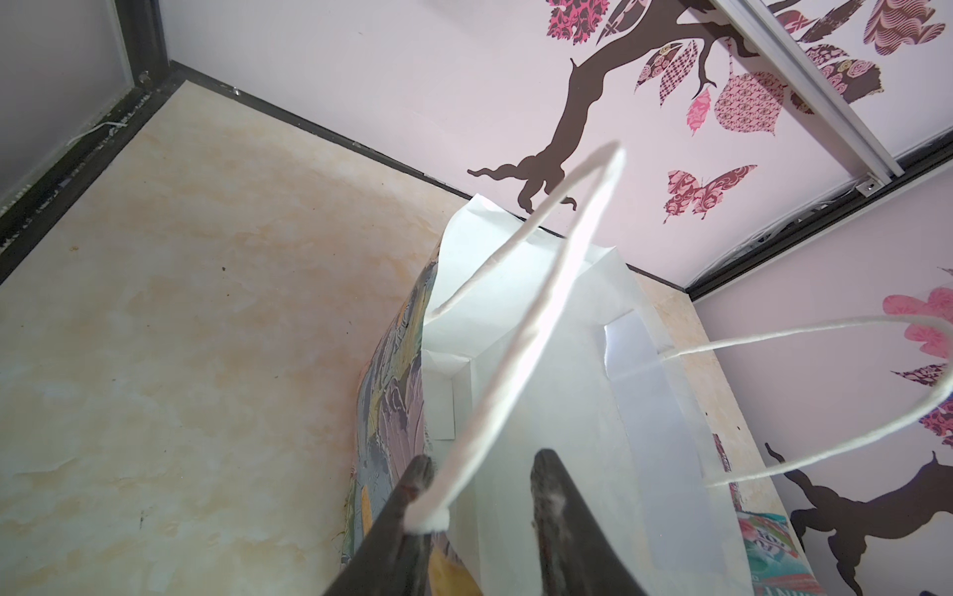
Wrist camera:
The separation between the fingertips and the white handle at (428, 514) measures 0.9 inches.
